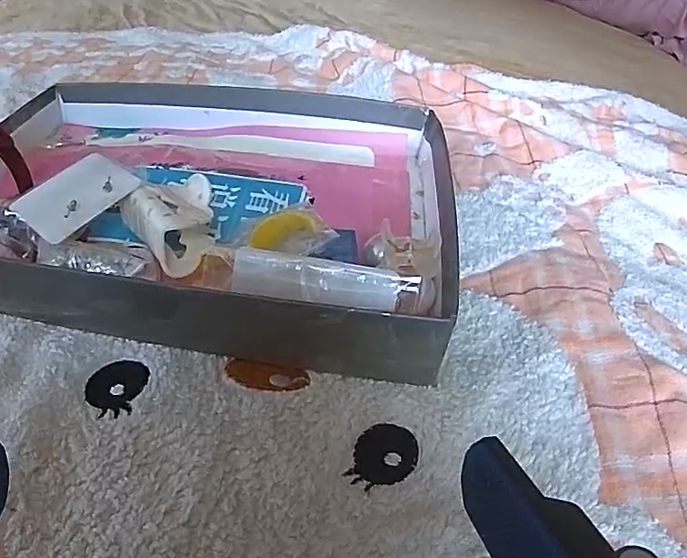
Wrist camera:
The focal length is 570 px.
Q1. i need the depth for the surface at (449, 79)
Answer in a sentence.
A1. The distance between the lens and the surface at (449, 79) is 19.9 inches.

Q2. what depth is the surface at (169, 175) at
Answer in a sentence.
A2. From where the picture was taken, the surface at (169, 175) is about 13.8 inches away.

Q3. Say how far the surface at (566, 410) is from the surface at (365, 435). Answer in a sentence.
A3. The distance from the surface at (566, 410) to the surface at (365, 435) is 3.5 inches.

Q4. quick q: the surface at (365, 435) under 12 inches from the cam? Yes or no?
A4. yes

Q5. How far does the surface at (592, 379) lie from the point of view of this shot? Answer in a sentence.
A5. The depth at the surface at (592, 379) is 9.4 inches.

